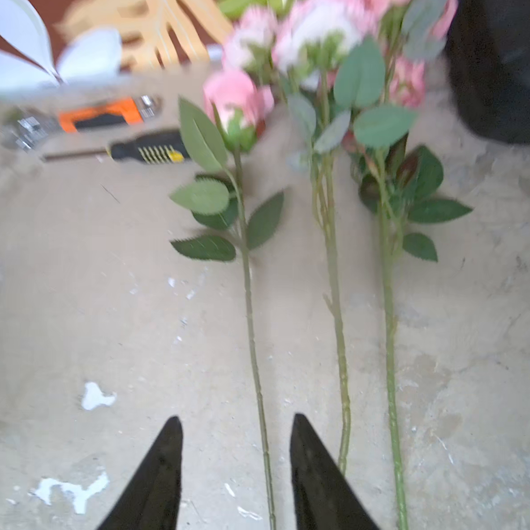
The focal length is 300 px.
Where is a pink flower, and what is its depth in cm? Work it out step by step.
Location: (254, 30)
Endpoints: (233, 30), (262, 47)
Size in pixels = √((262 - 233)² + (47 - 30)²) = 34 px
Actual size ≈ 3.1 cm
Depth = focal length · actual size / size in pixels = 300 · 3.1 / 34 = 27.4 cm
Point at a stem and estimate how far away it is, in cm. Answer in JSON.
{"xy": [242, 221], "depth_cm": 25.4}
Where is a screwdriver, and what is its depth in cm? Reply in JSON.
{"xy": [156, 148], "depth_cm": 29.4}
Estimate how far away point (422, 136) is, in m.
0.27
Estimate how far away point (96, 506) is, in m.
0.23
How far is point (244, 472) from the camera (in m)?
0.22
